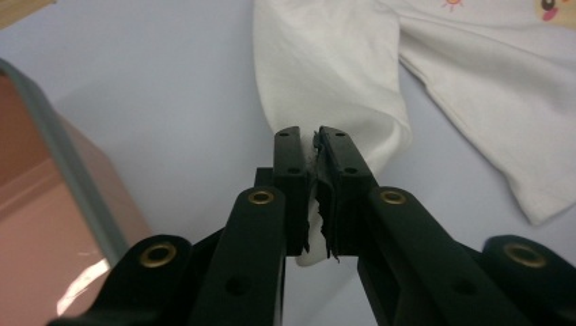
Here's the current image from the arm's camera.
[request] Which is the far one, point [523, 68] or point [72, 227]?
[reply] point [523, 68]
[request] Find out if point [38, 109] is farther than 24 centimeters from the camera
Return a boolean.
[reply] false
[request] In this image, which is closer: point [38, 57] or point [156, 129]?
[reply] point [156, 129]
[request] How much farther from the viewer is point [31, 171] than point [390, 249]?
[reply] 15 centimeters
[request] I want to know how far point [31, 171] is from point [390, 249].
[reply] 25 centimeters
